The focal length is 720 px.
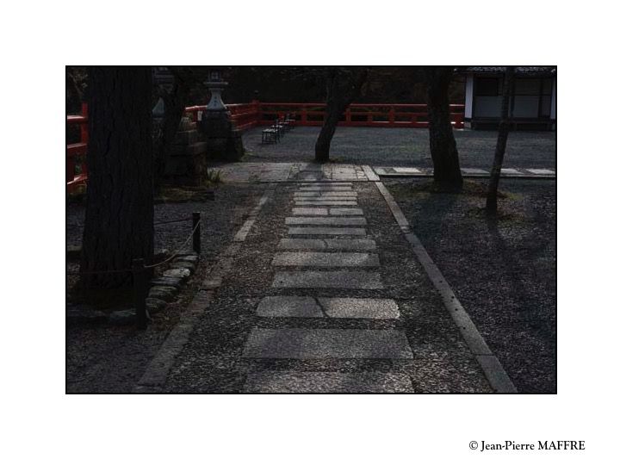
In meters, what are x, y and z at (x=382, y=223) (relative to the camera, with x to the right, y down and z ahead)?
(0.95, -0.12, 9.32)

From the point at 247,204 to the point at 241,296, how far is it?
508 centimetres

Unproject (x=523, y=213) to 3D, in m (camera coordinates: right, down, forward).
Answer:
(3.03, -0.28, 10.20)

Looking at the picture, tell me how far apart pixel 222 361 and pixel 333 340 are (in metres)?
0.81

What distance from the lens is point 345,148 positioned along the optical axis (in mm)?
21125

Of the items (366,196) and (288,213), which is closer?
(288,213)

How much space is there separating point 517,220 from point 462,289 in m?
3.66

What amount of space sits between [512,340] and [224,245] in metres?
3.82

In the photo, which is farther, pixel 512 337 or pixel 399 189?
pixel 399 189

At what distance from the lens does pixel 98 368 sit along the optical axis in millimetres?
4504

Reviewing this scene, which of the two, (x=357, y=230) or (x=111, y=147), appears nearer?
(x=111, y=147)

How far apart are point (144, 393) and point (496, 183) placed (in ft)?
23.0

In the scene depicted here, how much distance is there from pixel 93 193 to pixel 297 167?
34.0 ft

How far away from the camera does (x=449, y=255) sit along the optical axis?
759 cm

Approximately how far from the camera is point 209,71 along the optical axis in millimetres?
16188

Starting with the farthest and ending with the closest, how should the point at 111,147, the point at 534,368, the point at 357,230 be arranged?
1. the point at 357,230
2. the point at 111,147
3. the point at 534,368

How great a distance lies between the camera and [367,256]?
24.2ft

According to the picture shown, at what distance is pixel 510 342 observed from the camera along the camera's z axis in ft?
16.5

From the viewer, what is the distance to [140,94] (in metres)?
5.91

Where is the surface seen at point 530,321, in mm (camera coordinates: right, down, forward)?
(1677, 679, 5469)

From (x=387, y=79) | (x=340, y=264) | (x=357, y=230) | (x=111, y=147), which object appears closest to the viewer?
(x=111, y=147)

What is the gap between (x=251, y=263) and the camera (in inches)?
279

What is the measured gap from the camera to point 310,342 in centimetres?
490
